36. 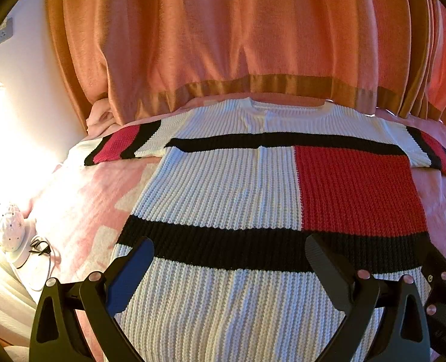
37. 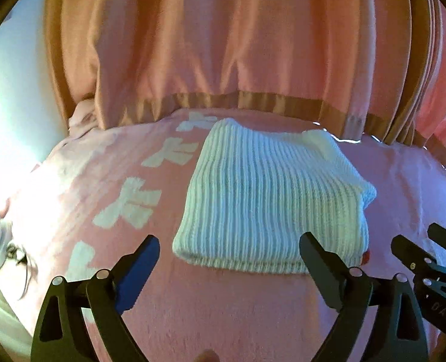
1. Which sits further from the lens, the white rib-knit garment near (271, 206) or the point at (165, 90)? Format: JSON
{"answer": "point at (165, 90)"}
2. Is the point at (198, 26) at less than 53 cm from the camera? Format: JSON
{"answer": true}
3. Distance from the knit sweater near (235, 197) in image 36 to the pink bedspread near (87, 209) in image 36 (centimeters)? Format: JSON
{"answer_cm": 26.8}
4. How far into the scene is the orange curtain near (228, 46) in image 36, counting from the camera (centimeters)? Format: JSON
{"answer_cm": 37.7}
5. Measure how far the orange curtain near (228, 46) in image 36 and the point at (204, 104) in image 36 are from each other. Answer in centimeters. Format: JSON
{"answer_cm": 18.5}
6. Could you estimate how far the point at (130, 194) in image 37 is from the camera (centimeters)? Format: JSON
{"answer_cm": 27.9}
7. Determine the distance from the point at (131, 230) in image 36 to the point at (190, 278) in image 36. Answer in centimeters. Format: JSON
{"answer_cm": 10.3}
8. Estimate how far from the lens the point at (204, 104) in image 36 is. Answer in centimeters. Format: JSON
{"answer_cm": 50.5}
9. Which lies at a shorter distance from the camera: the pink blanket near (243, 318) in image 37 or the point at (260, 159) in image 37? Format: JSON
{"answer": "pink blanket near (243, 318) in image 37"}
